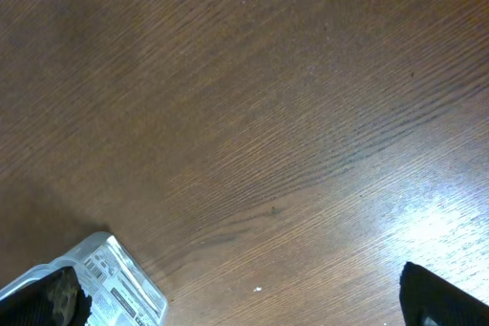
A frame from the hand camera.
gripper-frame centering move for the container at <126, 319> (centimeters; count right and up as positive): -8, -14
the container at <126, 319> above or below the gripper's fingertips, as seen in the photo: below
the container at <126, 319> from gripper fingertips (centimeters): 20
